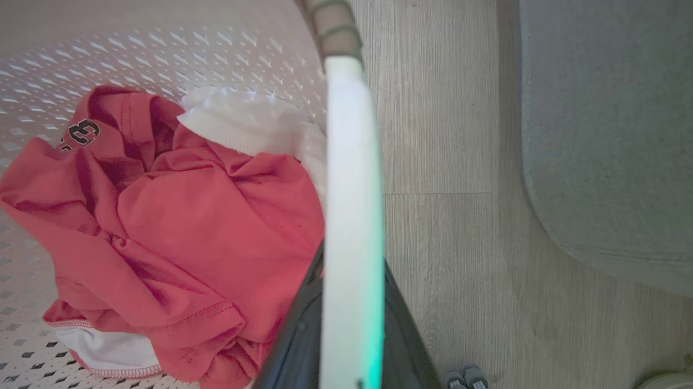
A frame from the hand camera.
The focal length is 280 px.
Operator: Work out how far point (640, 322) is from the camera's viewpoint. Answer in cm.
Robot: 33.4 cm
Operator: Work out how far point (538, 327) is from the camera's viewpoint. Answer in cm.
Robot: 34.5 cm
Operator: Work out how far point (410, 64) is from the camera's viewpoint. Answer in cm.
Robot: 37.9 cm
Operator: Work out how far point (643, 86) is from the camera's viewpoint. Answer in cm.
Robot: 12.4 cm
Operator: Work out how far point (491, 237) is from the camera's viewpoint. Answer in cm.
Robot: 35.0 cm
Operator: Work out how far point (569, 332) is from the camera's viewpoint. Answer in cm.
Robot: 34.1 cm
Operator: depth from camera for point (501, 368)
Answer in cm.
Robot: 34.8 cm
